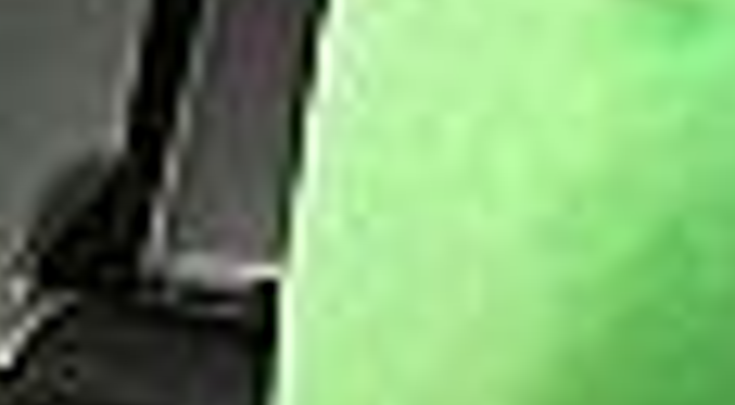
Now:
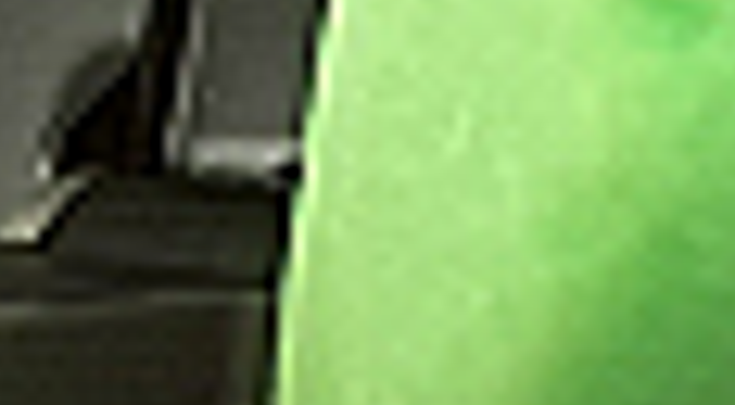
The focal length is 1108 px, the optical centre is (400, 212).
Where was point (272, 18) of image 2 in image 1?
[252, 138]
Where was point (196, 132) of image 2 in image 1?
[172, 247]
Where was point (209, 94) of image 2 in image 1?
[185, 212]
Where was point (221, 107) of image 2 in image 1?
[197, 224]
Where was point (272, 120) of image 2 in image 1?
[249, 235]
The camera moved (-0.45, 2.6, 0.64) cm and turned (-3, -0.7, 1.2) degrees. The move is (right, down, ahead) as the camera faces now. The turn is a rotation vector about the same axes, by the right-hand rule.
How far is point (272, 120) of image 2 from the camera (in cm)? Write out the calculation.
Same point in image 1: (249, 235)
Lens distortion: small
Without the rotation = (249, 235) rotated by (3, 0.7, -1.2) degrees = (263, 180)
Parallax in y = 180 - 120 = 60 px
Pixels from centre = 180 - 212 = -32 px
Depth = (focal length * move down - pixels from centre * move ahead) / parallax = (1108 * 2.6 - (-32) * 0.64) / 60 = (2880.8 - (-20.48)) / 60 = 2901.28 / 60 = 48.4 cm
